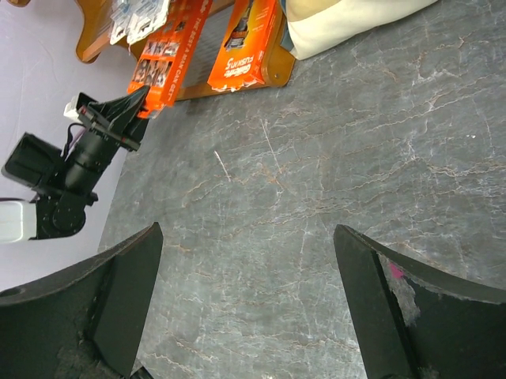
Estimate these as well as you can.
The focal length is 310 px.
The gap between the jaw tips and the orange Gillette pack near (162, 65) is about 381 mm.
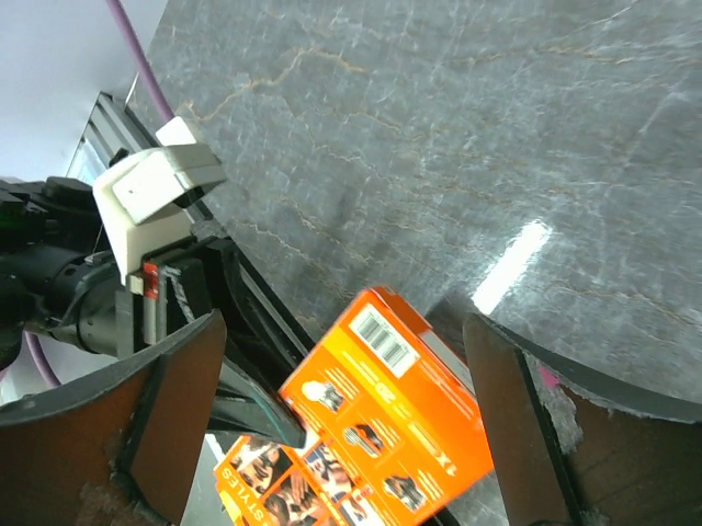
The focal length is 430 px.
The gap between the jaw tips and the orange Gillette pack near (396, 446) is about 100 mm.
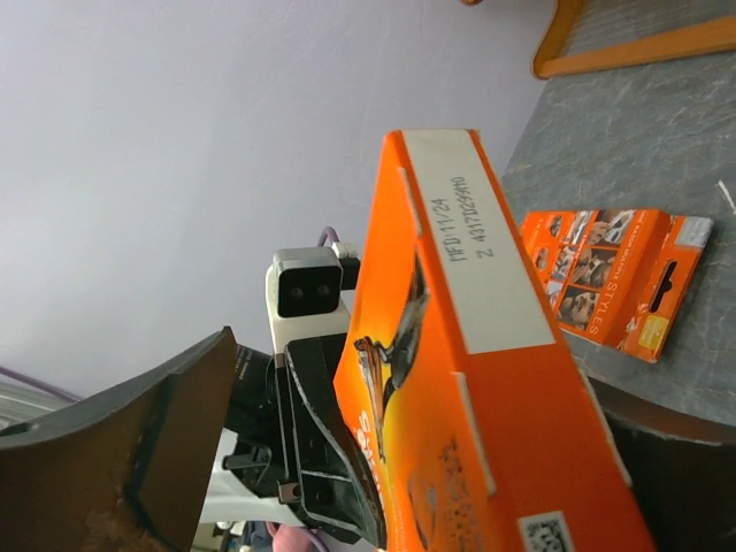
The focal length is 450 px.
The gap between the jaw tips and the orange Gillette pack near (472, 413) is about 77 mm.
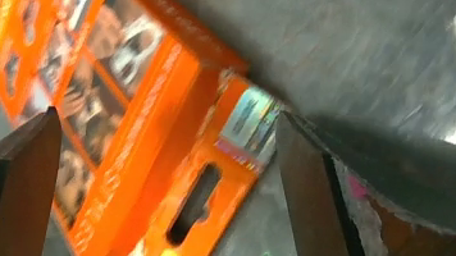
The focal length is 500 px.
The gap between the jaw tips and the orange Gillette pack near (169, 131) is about 14 mm.
